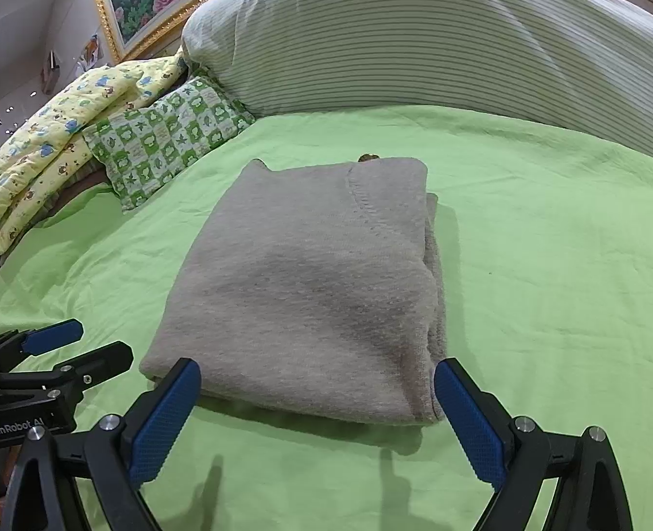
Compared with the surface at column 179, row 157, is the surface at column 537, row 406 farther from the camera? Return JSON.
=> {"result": false}
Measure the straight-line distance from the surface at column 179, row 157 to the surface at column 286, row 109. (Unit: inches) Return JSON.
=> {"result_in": 9.2}
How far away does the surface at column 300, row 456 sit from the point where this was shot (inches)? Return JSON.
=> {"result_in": 5.8}
